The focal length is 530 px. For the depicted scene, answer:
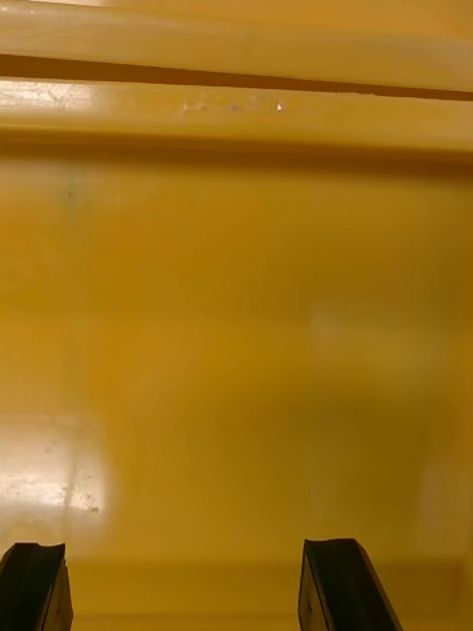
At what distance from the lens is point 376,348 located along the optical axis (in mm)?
266

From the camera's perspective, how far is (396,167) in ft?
0.784

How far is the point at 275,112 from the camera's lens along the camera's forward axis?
0.543 ft

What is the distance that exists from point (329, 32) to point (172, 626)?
30.8 cm

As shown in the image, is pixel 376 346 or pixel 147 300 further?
pixel 376 346

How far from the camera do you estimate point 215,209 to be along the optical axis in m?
0.235

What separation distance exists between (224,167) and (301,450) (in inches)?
5.94

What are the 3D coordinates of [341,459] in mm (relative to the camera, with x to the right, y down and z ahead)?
(56, 77, 285)

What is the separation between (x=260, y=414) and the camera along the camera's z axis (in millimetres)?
271

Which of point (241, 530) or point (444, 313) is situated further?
point (241, 530)

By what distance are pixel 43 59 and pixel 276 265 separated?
13.3 cm

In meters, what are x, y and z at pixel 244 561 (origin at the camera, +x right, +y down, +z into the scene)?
(0.004, 0.140, 0.300)

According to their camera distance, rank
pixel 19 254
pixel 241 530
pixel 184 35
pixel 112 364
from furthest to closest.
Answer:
pixel 241 530 > pixel 112 364 > pixel 19 254 > pixel 184 35

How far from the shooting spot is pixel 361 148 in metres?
0.179

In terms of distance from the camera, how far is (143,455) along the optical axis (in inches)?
10.66

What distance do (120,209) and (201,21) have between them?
94 millimetres

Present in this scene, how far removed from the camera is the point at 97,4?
204mm

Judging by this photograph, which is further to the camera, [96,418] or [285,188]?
[96,418]

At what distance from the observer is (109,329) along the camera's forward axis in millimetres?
247

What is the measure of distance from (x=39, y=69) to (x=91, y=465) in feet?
0.632

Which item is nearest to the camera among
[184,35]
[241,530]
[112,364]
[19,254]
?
[184,35]

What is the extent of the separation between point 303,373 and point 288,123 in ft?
0.443

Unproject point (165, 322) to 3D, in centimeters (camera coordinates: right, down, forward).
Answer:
(-3.4, 0.4, 24.9)
